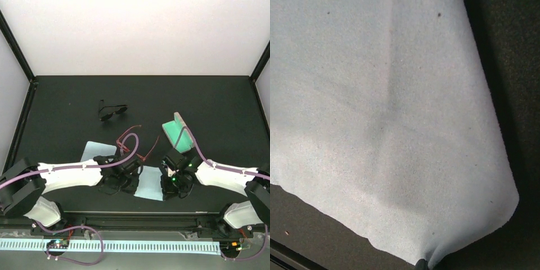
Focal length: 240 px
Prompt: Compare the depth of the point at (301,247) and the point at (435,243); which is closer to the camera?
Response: point at (435,243)

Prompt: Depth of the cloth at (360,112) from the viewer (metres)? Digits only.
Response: 0.089

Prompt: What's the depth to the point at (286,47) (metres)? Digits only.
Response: 0.094

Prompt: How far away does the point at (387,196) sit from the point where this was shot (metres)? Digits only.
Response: 0.101

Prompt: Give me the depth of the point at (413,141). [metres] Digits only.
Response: 0.083

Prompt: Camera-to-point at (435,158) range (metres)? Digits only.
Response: 0.082

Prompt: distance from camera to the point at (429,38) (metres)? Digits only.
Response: 0.065

